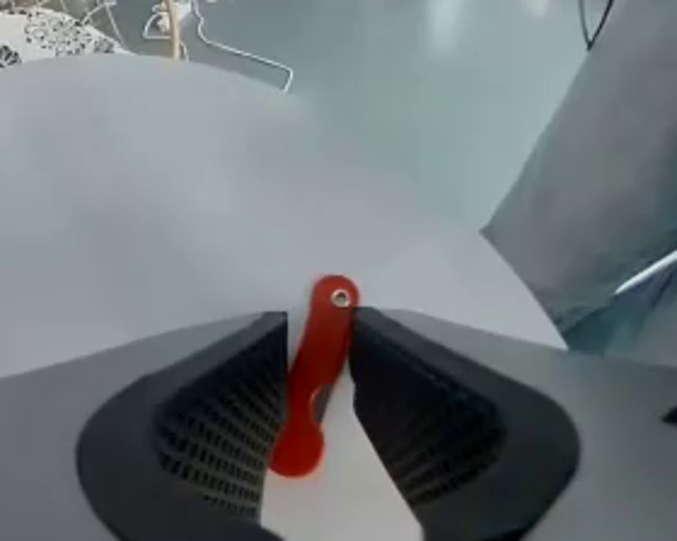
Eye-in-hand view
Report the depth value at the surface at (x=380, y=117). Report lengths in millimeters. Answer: Around 1066 mm.
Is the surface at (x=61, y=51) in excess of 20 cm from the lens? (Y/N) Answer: Y.
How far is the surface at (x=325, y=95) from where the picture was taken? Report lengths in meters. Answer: Around 1.087 m.
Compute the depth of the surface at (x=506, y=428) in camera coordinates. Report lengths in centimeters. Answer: Around 6.8 cm.
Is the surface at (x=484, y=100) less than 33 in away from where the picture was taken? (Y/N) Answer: N.
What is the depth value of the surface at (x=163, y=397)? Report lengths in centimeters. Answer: Around 7.3 cm.
